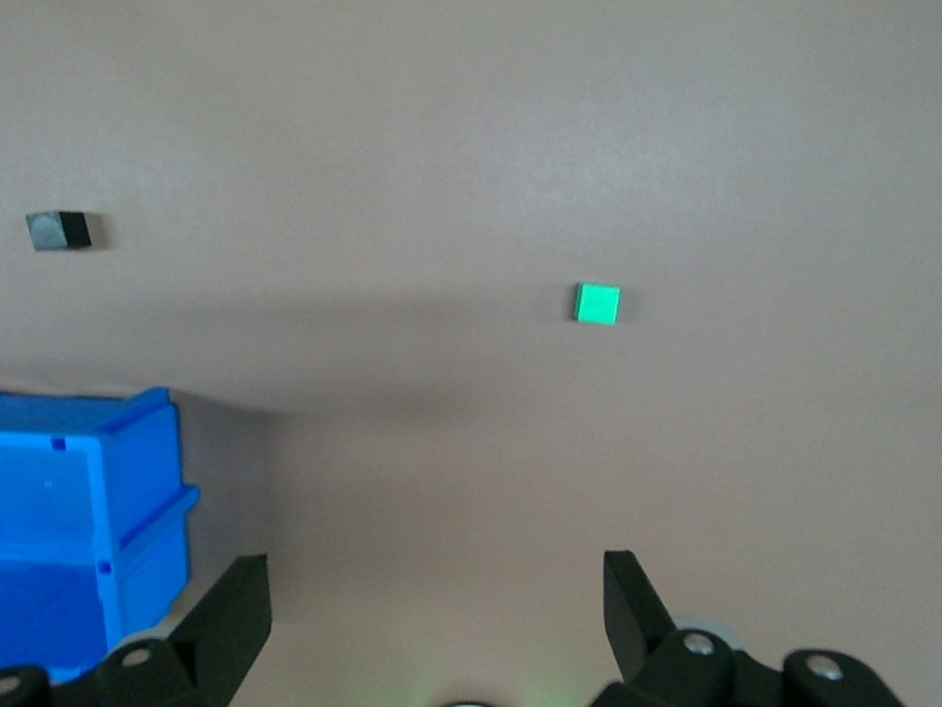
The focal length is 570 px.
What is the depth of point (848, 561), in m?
0.61
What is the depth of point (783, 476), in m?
0.60
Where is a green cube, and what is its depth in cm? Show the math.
Pixel: (596, 304)
Opposite edges: (575, 302), (619, 306)
Size in the image = sqrt((619 - 575)^2 + (306 - 302)^2) = 44 px
Physical size: about 4.2 cm
Depth = focal length * physical size / size in the image = 570 * 4.2 / 44 = 54.4 cm
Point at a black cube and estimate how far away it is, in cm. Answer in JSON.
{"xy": [59, 230], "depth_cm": 54.4}
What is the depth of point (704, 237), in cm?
55.1
